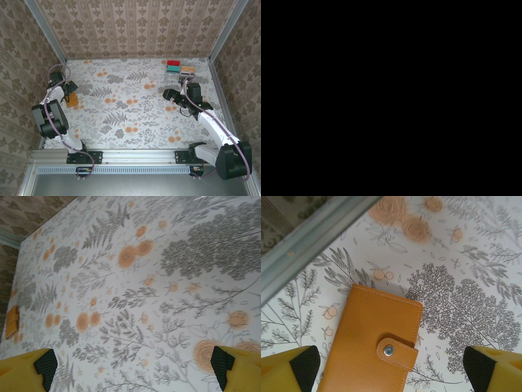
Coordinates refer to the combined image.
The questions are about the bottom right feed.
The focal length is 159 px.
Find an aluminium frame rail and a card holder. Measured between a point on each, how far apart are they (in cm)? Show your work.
Aluminium frame rail: at (310, 237), depth ~ 16.1 cm
Card holder: at (375, 343), depth ~ 14.9 cm
Gap across the image ~ 12.4 cm
Depth gap = 16.1 - 14.9 = 1.2 cm
Straight-line distance = sqrt(gap across the image**2 + depth gap**2) = sqrt(12.4**2 + 1.2**2) = 12.5 cm
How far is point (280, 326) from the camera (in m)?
0.15
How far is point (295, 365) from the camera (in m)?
0.07
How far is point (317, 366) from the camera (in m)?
0.09
